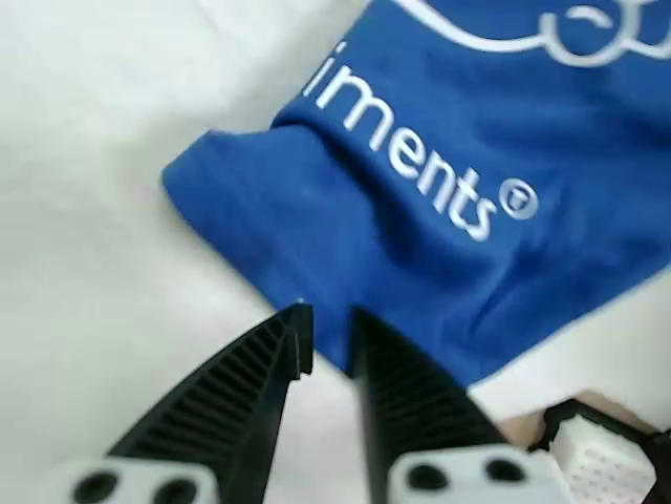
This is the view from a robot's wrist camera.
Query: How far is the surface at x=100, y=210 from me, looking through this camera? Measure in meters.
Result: 0.168
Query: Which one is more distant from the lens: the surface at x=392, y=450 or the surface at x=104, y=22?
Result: surface at x=104, y=22
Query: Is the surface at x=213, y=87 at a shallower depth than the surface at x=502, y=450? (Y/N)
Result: N
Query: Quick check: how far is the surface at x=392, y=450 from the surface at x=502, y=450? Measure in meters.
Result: 0.018
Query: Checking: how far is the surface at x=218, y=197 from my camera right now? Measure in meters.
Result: 0.161
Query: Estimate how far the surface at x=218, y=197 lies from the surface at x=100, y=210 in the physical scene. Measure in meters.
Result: 0.044
